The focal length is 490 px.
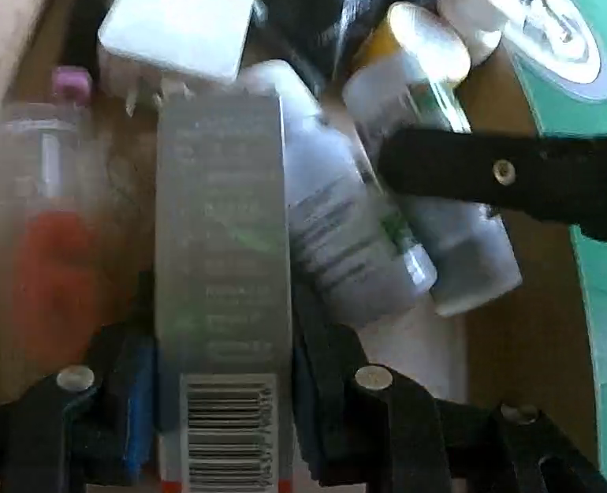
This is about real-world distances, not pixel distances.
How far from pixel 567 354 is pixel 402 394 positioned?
0.105 meters

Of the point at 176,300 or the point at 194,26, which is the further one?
the point at 194,26

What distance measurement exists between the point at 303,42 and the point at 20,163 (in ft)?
0.352

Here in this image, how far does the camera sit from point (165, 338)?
0.102 metres

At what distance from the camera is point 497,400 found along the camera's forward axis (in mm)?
163

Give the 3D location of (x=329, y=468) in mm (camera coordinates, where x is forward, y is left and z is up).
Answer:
(77, -6, -38)

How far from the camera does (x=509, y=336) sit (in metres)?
0.175

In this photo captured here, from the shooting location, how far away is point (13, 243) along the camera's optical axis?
115mm

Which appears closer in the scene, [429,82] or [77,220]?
[77,220]

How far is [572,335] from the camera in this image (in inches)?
6.00

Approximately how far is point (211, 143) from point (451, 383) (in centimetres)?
11.3

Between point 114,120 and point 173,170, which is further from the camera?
point 114,120

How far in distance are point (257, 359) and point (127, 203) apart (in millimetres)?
63

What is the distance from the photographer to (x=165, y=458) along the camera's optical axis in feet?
0.307

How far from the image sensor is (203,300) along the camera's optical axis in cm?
10.6

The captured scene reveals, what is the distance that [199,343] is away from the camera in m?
0.103

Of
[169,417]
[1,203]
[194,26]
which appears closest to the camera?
[169,417]

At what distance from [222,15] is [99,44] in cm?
4.3

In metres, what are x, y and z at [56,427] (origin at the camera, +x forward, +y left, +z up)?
(0.067, 0.038, -0.031)

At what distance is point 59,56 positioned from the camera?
14.0 centimetres

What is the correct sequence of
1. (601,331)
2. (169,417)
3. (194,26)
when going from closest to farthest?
(169,417) → (194,26) → (601,331)

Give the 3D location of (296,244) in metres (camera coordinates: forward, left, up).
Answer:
(0.125, 0.002, 0.000)
